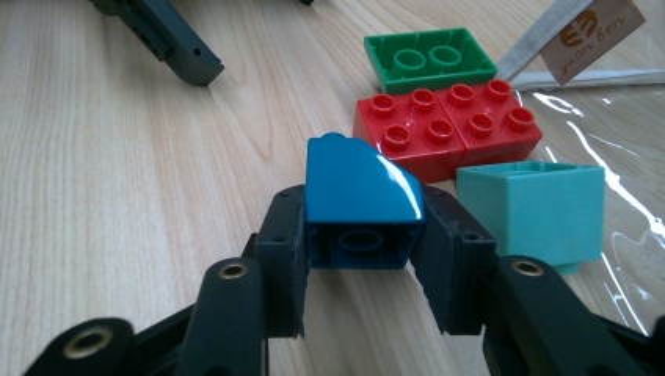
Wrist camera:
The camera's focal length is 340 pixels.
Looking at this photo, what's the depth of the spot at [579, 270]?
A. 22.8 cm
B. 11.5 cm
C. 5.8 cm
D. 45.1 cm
B
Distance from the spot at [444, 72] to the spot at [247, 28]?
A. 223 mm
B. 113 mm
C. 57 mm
B
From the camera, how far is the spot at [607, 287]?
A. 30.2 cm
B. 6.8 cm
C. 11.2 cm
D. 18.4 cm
C
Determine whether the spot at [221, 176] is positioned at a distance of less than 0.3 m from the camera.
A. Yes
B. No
A
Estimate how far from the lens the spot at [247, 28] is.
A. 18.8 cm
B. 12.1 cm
A
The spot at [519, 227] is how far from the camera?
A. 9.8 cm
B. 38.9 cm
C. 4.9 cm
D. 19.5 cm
A
